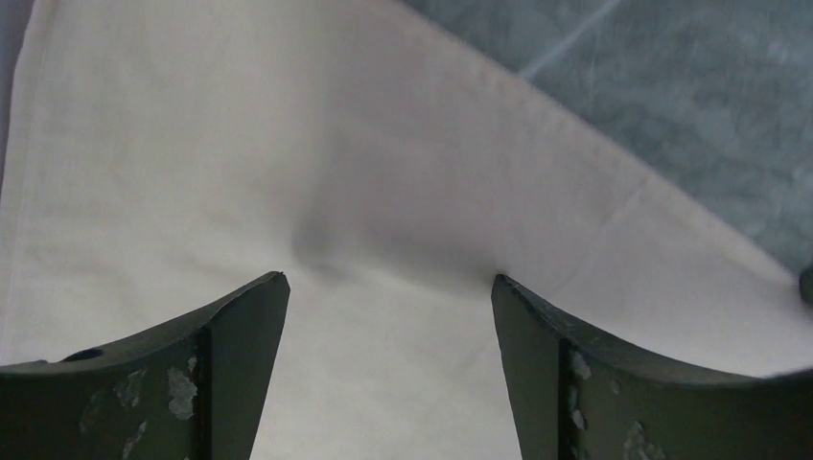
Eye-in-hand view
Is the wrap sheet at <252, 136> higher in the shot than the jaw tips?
Yes
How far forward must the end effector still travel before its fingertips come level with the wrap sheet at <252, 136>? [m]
About 0.041 m
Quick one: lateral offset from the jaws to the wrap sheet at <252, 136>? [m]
0.050 m left
